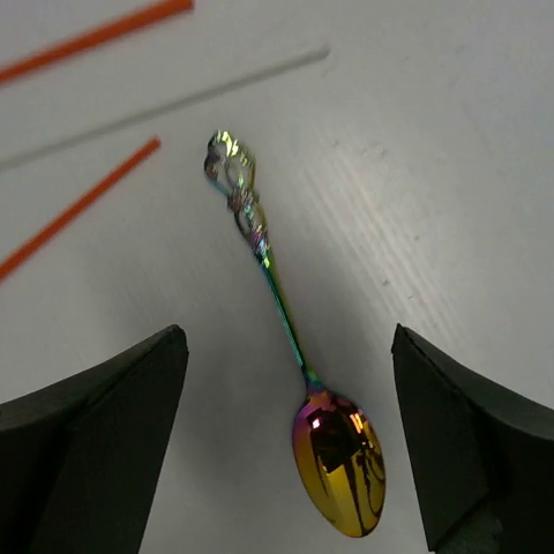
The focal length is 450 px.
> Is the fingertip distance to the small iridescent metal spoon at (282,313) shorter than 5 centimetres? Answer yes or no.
no
